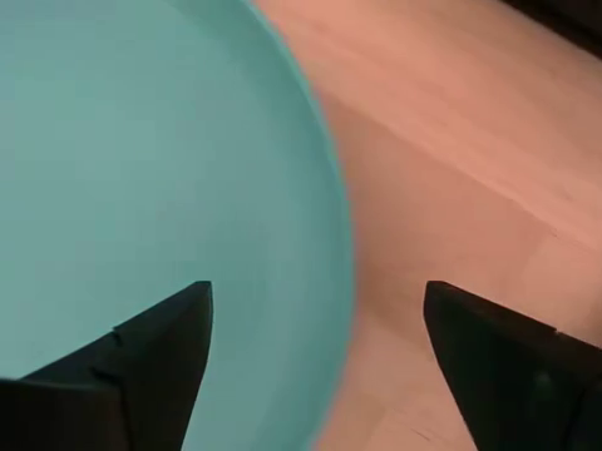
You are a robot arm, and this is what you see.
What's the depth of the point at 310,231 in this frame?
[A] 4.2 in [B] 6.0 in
B
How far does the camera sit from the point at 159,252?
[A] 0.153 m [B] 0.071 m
A
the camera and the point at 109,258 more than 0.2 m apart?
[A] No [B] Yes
A
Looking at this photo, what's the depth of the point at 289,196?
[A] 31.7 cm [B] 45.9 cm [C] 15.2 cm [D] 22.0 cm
C
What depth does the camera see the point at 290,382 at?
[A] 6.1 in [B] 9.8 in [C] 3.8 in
A
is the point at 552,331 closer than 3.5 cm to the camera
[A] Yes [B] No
B
